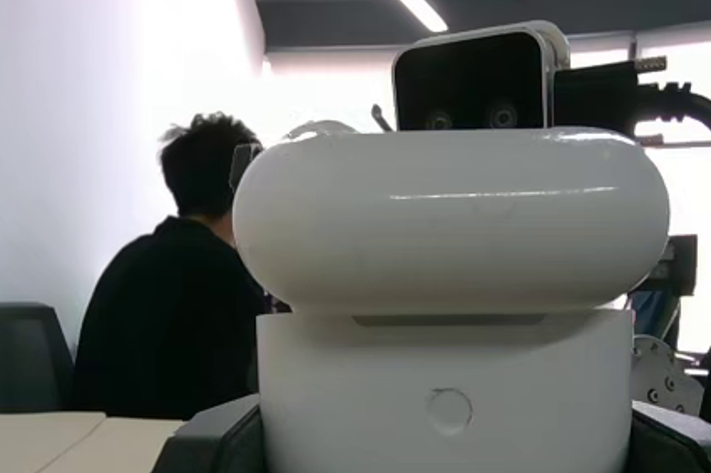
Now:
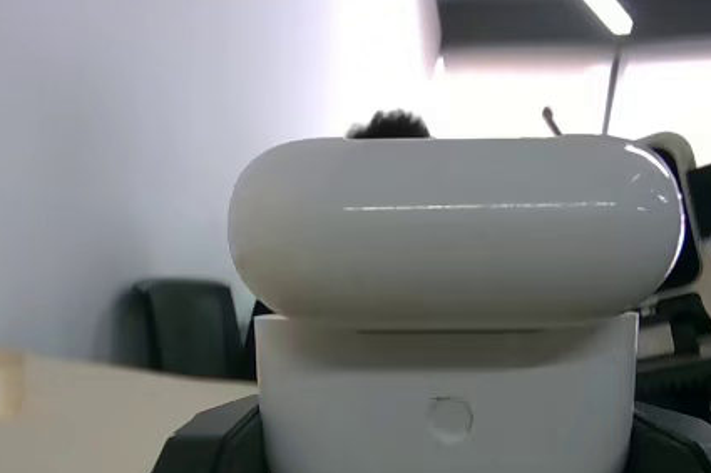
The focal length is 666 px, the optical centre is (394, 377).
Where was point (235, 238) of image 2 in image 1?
moved
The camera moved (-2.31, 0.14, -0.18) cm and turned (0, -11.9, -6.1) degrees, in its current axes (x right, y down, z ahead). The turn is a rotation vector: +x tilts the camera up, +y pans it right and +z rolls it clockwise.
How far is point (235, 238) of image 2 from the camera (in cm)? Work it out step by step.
In image 1: it moved, so can't triangulate
Estimated depth ~ 7.4 cm
